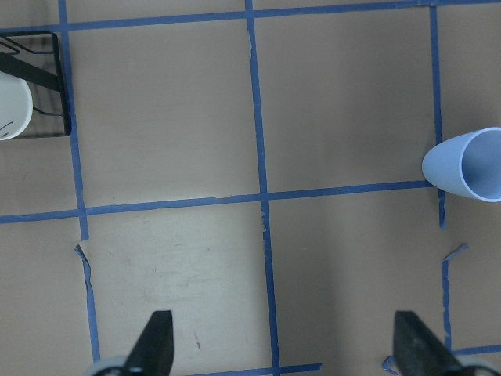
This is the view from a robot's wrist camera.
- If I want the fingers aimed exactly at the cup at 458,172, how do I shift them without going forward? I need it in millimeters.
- right: 208 mm, up: 49 mm
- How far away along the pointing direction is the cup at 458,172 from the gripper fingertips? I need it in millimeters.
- 240 mm
